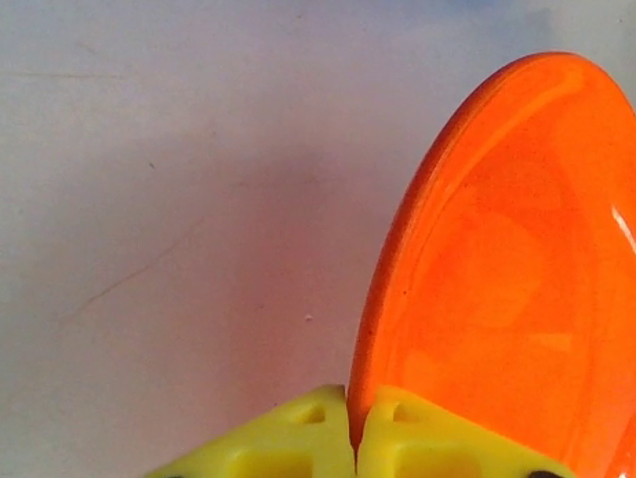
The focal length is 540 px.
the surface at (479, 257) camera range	0.15 meters
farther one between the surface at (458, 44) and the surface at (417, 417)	the surface at (458, 44)
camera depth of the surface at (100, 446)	0.12 meters
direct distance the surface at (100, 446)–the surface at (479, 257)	0.10 meters
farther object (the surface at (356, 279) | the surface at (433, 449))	the surface at (356, 279)
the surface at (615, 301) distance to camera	0.17 meters
